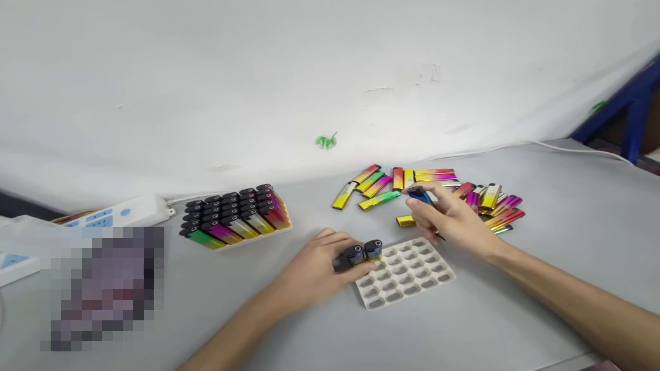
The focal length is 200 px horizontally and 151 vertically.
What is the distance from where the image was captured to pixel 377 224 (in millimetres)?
322

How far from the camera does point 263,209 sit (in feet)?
0.94

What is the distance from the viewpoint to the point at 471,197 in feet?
1.04

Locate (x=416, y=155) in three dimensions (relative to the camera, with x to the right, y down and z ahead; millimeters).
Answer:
(190, -87, 420)

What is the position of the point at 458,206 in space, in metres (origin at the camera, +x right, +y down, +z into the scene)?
(0.151, 0.034, 0.220)

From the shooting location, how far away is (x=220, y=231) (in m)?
0.29

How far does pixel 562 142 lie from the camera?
442 millimetres

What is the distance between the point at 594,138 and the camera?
425 mm

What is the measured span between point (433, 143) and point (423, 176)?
4.15 inches

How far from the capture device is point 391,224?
318 mm

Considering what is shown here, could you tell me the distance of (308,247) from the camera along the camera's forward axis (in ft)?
0.85

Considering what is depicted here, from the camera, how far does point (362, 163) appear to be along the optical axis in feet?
1.40

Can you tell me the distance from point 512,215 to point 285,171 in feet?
1.39

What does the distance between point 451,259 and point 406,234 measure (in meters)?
0.07

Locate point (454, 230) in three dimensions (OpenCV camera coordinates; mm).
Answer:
(134, 65, 204)

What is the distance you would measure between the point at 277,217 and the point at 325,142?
18.7 cm
